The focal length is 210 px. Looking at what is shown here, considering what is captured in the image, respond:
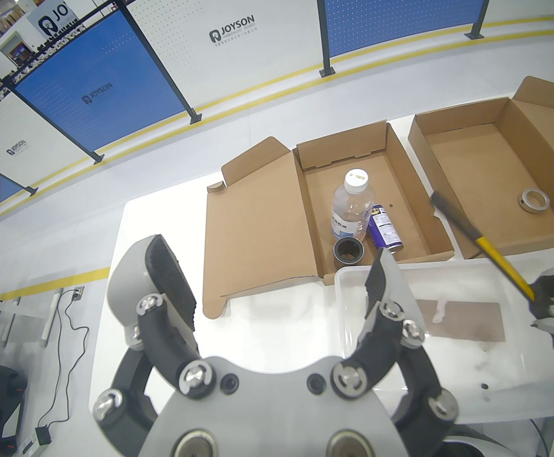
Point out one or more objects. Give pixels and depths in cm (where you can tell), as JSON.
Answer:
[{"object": "metal ring", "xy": [532, 200]}, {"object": "clear bottle", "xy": [353, 204]}, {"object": "blue spray can", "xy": [385, 227], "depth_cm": 37.5}, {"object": "short black cylinder", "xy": [349, 250], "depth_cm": 36.4}]

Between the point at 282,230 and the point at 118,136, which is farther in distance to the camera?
the point at 118,136

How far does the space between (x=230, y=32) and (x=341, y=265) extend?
2.332 meters

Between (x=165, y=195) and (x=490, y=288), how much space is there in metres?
0.811

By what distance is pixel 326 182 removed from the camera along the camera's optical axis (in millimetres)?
499

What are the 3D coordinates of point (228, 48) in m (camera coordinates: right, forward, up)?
(-0.412, 1.806, 1.741)

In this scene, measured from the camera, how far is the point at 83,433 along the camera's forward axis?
44.70 inches

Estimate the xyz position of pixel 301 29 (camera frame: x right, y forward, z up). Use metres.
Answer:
(0.246, 1.730, 1.856)

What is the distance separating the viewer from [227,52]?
1.833 m

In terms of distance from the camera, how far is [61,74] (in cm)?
176.1

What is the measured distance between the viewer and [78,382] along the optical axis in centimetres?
130.3

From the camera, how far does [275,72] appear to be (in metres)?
2.042

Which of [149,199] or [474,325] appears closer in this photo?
[474,325]

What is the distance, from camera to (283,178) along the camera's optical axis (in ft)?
1.540

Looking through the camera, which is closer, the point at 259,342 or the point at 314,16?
the point at 259,342

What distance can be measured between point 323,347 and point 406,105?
1.996 m

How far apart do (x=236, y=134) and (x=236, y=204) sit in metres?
1.764

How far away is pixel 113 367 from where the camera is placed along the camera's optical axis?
0.462 metres
